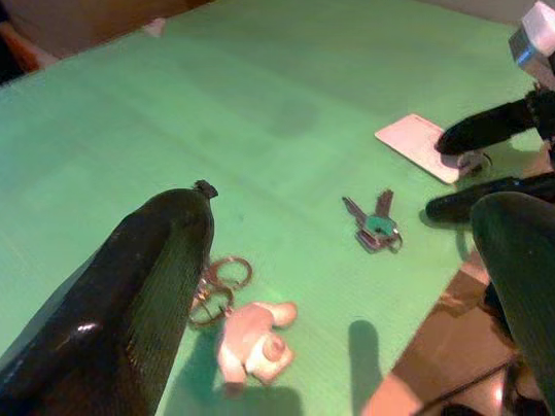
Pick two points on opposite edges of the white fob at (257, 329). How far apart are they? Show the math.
True span ~ 3.9 cm
Endpoints: (254, 376), (259, 302)
Apparent span = sqrt((259 - 254)**2 + (376 - 302)**2) = 74 px
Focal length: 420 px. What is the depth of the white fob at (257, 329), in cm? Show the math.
Depth = focal length * true span / apparent span = 420 * 3.9 / 74 = 22.1 cm
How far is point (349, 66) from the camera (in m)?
0.46
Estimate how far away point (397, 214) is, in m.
0.30
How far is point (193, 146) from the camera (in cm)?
36.1
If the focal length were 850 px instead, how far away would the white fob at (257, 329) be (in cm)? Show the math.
Depth = focal length * true span / apparent span = 850 * 3.9 / 74 = 44.8 cm
